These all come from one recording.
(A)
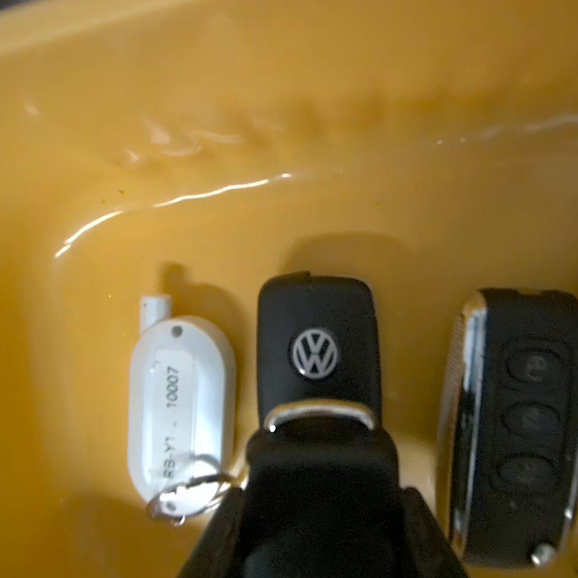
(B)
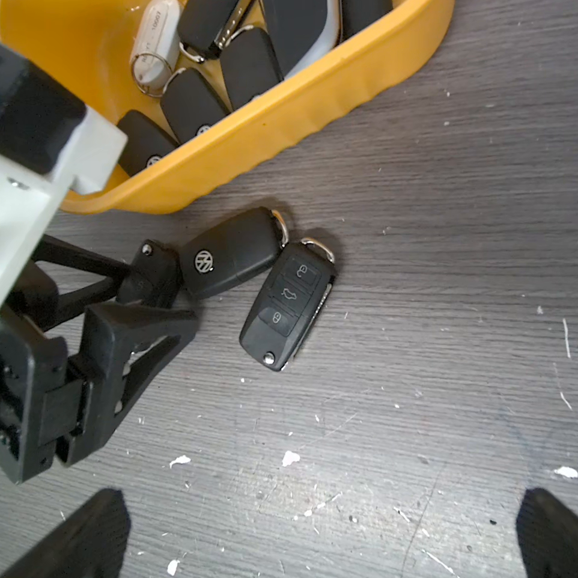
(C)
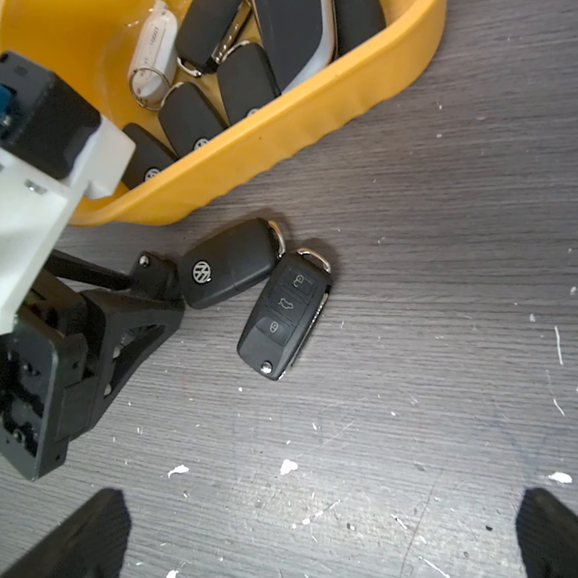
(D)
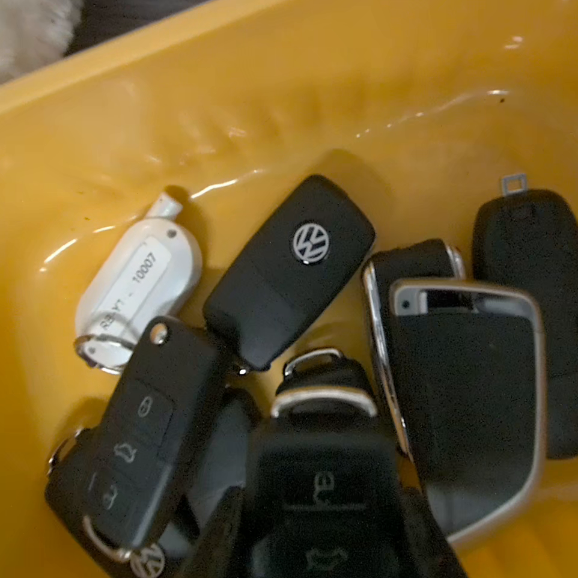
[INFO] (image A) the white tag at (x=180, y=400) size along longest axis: 2.1 inches
